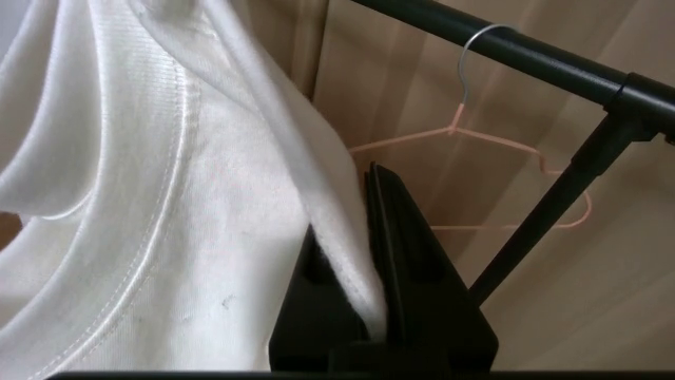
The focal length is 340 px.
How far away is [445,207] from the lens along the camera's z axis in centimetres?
62.2

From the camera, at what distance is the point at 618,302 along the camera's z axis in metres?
0.495

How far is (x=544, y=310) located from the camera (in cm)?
58.1

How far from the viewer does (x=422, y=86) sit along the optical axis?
0.527 metres

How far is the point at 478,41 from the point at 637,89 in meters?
0.101

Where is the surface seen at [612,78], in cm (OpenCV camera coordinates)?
(17.1, -6.8, 20.7)

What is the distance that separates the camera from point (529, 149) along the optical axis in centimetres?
47.2

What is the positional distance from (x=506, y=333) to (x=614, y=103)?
0.578 meters

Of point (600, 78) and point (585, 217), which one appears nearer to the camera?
point (600, 78)

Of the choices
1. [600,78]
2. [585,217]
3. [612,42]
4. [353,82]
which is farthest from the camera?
[353,82]

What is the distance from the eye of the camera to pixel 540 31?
0.403 m

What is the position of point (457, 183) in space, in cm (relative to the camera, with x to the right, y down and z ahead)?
(21.1, -1.1, 58.2)

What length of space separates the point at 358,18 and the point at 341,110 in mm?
165

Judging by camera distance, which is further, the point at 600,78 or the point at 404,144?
the point at 404,144

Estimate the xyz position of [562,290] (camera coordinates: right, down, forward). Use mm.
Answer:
(370, 164, 544)

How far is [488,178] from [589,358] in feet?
1.172

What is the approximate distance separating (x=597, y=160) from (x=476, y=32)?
0.400 feet

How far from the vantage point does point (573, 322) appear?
1.818ft

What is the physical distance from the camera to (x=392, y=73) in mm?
550

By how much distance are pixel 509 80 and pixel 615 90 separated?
0.888ft

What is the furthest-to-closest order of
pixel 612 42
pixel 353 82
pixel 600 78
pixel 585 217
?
pixel 353 82 → pixel 585 217 → pixel 612 42 → pixel 600 78

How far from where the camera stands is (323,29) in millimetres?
575

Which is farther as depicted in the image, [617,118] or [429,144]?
[429,144]
